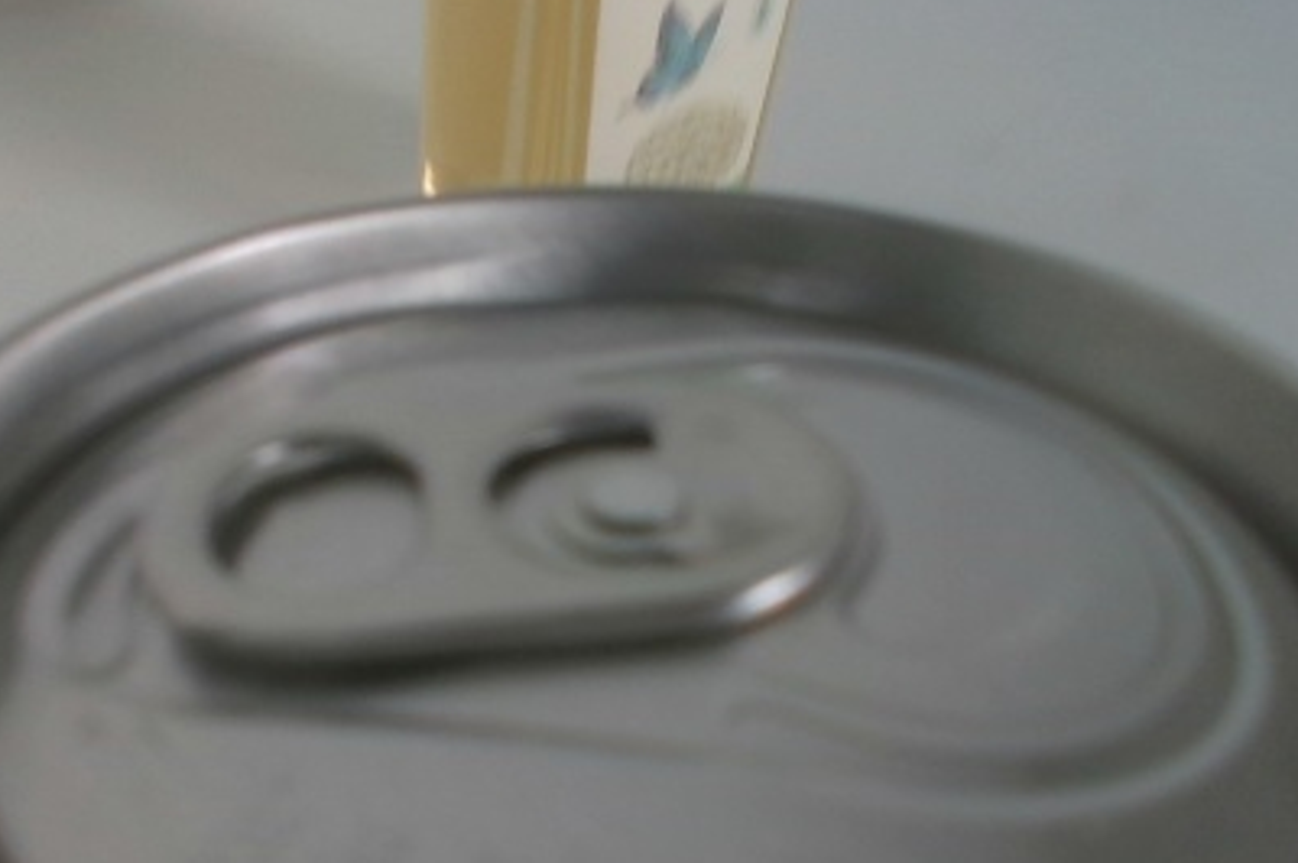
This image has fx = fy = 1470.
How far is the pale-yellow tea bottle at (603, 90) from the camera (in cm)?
28.5
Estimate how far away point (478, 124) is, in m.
0.28
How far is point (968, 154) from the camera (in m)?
0.40
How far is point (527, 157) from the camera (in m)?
0.28
